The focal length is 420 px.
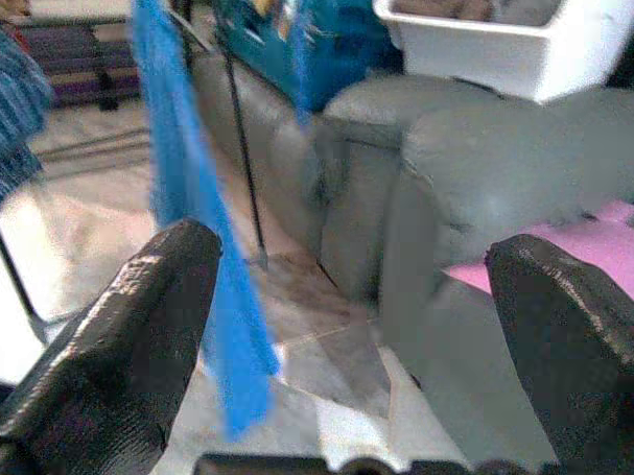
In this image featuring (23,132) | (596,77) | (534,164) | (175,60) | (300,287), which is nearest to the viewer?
(175,60)

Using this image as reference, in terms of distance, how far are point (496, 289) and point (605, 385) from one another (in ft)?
0.127

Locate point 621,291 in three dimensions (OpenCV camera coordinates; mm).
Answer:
(52, 9, 72)

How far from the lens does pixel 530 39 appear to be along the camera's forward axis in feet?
2.166

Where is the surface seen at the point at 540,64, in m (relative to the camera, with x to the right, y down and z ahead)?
(0.362, -0.281, 0.688)

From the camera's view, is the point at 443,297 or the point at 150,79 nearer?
the point at 150,79

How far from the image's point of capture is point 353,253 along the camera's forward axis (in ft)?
3.117

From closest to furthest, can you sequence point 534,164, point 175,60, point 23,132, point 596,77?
point 175,60 → point 23,132 → point 534,164 → point 596,77

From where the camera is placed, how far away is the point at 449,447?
81.1 centimetres

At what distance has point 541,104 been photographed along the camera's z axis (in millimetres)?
715

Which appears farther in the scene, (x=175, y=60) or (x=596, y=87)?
(x=596, y=87)

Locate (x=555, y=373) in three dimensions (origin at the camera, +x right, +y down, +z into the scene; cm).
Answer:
(4.3, 2.4, 7.6)

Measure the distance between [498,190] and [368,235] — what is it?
33.9 centimetres

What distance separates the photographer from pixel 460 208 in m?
0.573

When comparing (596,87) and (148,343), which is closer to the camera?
(148,343)

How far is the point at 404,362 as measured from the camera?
0.909 metres

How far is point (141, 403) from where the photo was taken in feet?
0.214

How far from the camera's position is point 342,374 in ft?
3.079

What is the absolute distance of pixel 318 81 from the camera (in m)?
0.886

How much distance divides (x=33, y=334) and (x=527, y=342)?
3.791ft

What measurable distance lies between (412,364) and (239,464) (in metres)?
0.886

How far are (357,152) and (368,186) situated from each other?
0.218ft
